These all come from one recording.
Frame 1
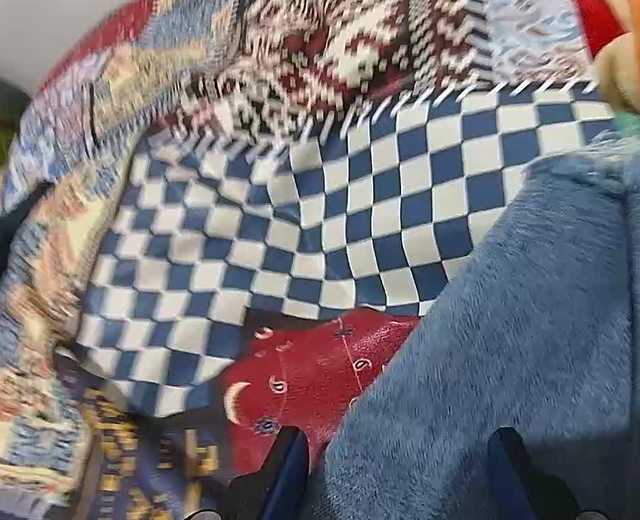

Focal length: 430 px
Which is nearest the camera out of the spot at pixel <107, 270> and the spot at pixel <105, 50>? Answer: spot at pixel <107, 270>
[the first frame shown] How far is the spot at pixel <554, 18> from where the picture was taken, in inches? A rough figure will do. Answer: 7
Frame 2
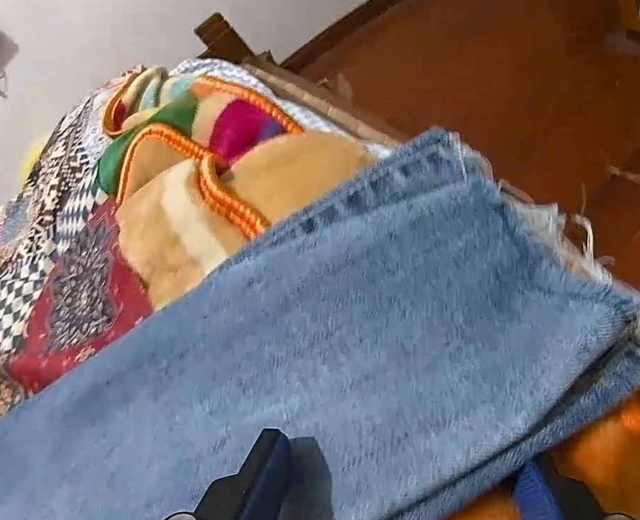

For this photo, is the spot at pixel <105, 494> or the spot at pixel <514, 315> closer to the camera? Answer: spot at pixel <514, 315>
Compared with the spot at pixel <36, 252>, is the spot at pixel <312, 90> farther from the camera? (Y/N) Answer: Y
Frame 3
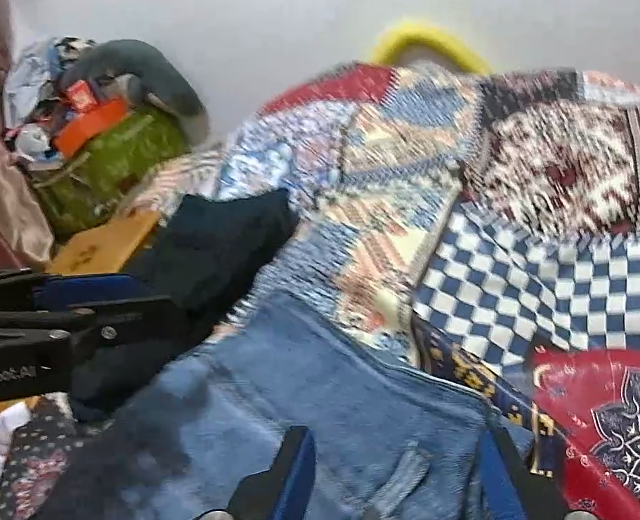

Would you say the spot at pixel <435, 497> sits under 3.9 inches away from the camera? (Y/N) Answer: N
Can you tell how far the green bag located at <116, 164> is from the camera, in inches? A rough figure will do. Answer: 56
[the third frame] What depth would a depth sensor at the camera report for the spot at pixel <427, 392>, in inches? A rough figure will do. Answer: 7
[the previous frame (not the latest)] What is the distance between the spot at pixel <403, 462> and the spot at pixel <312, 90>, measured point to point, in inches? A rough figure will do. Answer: 24
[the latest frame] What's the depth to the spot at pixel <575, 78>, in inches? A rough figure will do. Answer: 17
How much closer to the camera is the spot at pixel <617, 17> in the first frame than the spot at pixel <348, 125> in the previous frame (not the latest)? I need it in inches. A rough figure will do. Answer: 14
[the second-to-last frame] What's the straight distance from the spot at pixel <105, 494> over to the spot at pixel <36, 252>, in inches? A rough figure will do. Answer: 16
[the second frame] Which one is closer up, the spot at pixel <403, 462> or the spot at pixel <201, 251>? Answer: spot at pixel <403, 462>
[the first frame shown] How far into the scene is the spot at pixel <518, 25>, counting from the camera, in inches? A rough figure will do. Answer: 7
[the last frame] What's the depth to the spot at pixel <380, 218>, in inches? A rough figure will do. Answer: 14
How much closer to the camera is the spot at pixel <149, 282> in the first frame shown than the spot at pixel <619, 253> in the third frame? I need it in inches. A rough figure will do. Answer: 3
